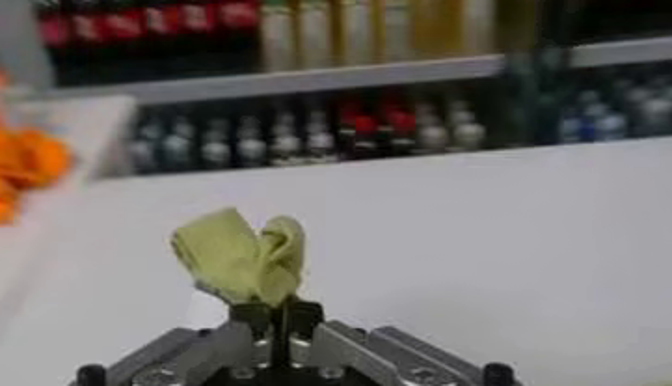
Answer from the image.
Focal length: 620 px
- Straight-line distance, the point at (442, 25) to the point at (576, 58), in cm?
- ~23.9 cm
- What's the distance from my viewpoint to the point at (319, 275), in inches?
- ~20.3 in
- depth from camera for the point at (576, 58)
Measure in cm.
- ~115.4 cm
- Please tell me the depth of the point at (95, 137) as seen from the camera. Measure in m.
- ~0.778 m
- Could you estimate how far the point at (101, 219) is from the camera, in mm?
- ~597 mm
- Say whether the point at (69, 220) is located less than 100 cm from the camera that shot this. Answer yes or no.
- Yes
